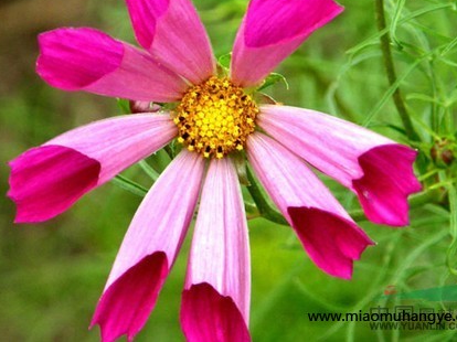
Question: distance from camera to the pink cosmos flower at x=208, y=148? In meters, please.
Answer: Maybe 0.258 m.

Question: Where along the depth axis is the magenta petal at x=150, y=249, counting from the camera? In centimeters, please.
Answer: Its depth is about 24.7 cm.

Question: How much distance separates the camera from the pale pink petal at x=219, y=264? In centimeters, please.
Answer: About 24.6 cm from the camera.

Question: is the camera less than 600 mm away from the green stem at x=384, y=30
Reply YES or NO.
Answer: YES.

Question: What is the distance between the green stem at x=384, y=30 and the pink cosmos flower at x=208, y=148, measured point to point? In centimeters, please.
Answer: The distance is about 3.9 cm.

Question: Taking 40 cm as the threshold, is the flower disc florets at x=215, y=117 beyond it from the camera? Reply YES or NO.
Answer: NO.

